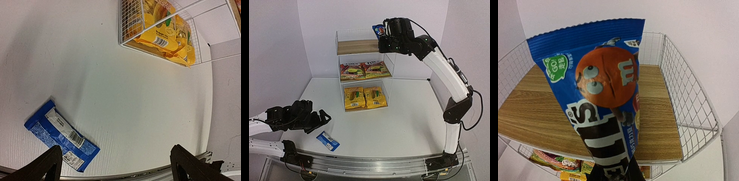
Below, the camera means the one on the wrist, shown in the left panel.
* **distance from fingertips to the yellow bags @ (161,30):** 10.8 inches
